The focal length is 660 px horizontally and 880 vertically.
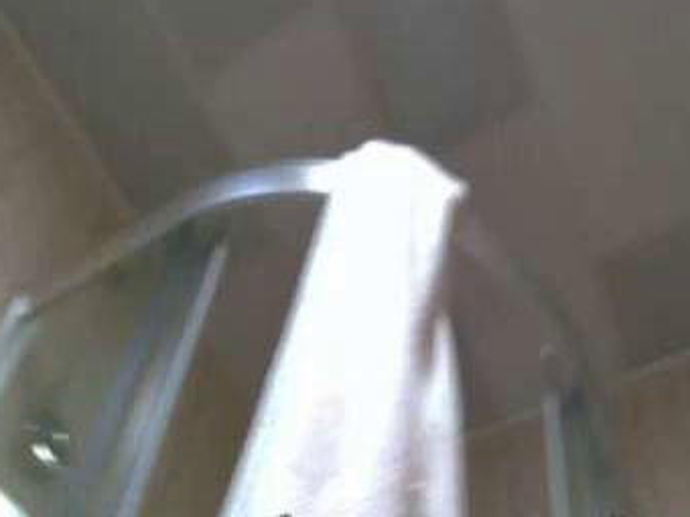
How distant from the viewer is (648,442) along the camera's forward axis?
141.6 cm

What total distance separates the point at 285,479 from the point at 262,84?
0.915 metres

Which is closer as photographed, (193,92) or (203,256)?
(203,256)

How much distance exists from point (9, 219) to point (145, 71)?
326mm

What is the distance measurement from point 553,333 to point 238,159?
0.717 metres

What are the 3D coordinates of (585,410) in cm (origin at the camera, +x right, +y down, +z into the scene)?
(39.1, 18.5, 102.8)

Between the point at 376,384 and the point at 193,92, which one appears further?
the point at 193,92

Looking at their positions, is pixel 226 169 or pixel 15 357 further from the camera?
pixel 226 169

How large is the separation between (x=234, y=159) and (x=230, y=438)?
52.8 centimetres

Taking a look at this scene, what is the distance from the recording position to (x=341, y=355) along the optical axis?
627 mm

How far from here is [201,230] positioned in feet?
3.419

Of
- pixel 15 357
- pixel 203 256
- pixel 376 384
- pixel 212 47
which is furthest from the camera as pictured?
pixel 212 47

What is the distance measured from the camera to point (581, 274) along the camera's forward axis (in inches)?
56.54

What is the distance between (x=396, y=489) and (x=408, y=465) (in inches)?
1.33

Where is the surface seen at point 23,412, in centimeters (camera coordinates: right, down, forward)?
(-52.5, 19.3, 113.9)

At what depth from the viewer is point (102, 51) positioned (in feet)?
4.473

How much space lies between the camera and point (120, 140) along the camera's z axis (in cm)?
144.8

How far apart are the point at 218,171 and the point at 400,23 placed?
1.507 ft

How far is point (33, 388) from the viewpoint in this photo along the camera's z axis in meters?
1.166

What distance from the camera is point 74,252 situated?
1365 mm

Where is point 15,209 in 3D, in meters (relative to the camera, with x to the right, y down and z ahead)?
(-0.592, -0.063, 1.274)

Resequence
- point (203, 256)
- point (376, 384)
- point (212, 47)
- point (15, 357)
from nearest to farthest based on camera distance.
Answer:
point (376, 384) → point (203, 256) → point (15, 357) → point (212, 47)

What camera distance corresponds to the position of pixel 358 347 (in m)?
0.640
